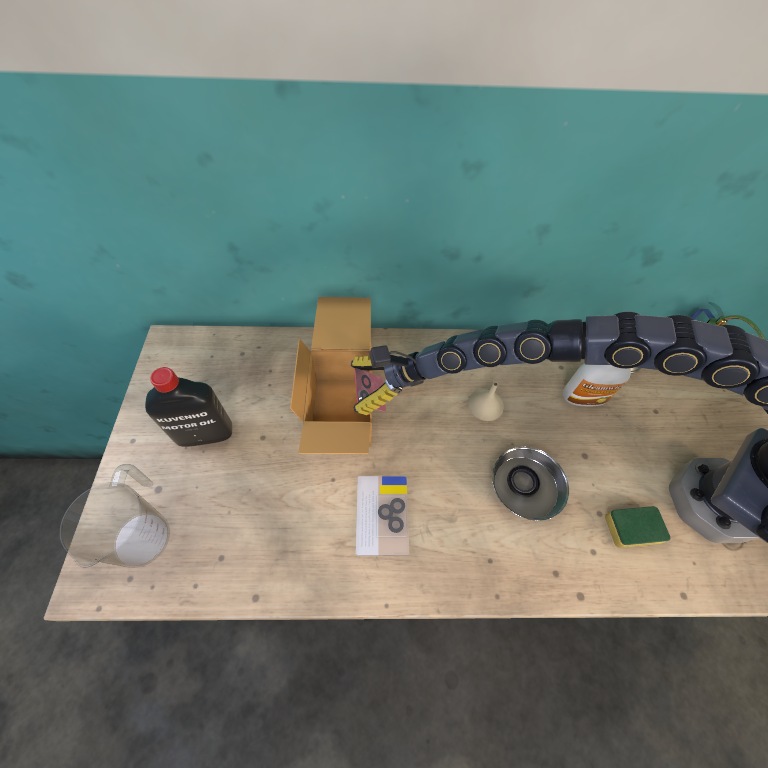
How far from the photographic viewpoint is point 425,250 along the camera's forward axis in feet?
2.882

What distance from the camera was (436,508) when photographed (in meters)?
0.843

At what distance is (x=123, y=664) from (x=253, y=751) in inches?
20.61

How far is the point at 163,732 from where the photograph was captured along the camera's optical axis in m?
1.342

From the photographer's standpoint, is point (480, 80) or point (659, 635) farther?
point (659, 635)

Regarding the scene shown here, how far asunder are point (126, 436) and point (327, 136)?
0.719 m

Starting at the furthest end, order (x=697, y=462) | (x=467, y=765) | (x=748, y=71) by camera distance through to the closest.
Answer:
(x=467, y=765)
(x=697, y=462)
(x=748, y=71)

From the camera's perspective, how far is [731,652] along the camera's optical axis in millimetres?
1504

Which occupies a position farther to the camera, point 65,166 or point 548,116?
point 65,166

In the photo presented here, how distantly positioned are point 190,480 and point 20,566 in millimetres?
1300

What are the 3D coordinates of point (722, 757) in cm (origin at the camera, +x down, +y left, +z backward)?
(118.7, -107.6, -135.0)

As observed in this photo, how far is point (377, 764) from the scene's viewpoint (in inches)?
51.85

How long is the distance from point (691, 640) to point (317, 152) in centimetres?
195.5

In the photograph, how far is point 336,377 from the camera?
0.986 meters

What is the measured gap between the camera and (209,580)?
762mm

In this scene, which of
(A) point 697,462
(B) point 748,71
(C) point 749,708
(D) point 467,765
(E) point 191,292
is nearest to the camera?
(B) point 748,71

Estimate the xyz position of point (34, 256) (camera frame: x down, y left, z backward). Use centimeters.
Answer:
(-26.5, 72.7, -88.4)

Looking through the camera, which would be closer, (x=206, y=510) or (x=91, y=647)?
(x=206, y=510)

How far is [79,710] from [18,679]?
0.797 feet

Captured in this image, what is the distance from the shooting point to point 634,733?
137.6cm

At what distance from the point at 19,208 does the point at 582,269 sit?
3.674ft

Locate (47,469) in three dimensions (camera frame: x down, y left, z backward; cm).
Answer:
(35.9, 141.1, -178.2)

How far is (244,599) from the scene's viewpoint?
2.453 feet
